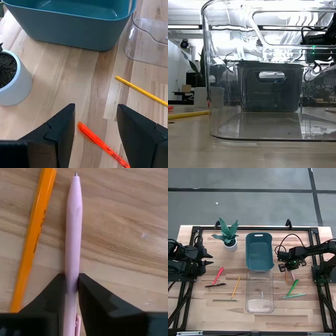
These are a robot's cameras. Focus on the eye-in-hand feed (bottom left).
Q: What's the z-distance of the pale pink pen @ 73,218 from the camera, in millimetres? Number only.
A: 91
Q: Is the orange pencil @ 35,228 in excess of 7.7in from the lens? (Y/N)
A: N
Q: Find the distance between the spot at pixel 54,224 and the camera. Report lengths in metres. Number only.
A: 0.094
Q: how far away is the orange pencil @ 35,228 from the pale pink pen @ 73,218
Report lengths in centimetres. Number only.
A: 2.2
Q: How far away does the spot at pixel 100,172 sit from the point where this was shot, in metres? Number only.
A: 0.089
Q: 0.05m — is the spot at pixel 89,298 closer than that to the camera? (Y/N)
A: N
